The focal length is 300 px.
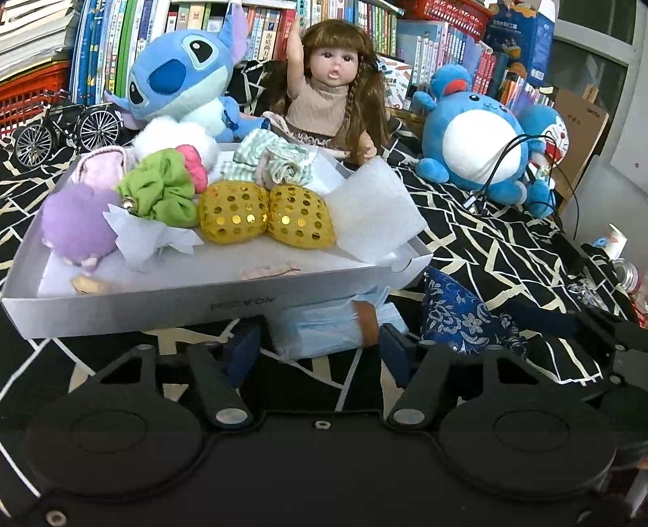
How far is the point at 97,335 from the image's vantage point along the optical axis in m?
0.14

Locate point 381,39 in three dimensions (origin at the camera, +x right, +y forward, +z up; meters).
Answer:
(0.121, 0.491, 0.440)

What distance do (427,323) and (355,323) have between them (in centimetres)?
4.8

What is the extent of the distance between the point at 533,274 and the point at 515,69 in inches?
23.06

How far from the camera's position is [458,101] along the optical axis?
444 mm

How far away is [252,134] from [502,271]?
12.06 inches

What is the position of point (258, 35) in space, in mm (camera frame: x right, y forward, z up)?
(-106, 399, 367)

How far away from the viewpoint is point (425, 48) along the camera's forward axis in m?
0.48

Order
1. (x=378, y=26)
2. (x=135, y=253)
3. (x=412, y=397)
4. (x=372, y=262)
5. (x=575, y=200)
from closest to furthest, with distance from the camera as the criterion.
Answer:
(x=412, y=397) → (x=135, y=253) → (x=372, y=262) → (x=378, y=26) → (x=575, y=200)

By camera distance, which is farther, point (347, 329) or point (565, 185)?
point (565, 185)

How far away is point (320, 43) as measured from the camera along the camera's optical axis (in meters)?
0.33

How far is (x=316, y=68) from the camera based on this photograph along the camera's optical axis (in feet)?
1.18

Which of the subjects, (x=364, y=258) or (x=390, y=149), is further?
(x=390, y=149)

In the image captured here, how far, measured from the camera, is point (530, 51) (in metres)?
0.48

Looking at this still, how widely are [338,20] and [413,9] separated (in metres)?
0.31

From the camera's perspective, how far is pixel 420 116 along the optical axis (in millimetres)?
528

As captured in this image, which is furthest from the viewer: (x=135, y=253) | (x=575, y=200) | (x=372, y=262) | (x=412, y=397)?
(x=575, y=200)

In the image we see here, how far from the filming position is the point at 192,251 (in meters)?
0.20

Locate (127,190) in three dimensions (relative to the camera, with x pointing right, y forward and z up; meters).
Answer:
(-0.155, 0.201, 0.052)

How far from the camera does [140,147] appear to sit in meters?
0.25

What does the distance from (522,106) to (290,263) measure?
0.74 m

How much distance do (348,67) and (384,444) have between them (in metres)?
0.43

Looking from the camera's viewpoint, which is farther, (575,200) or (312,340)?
(575,200)
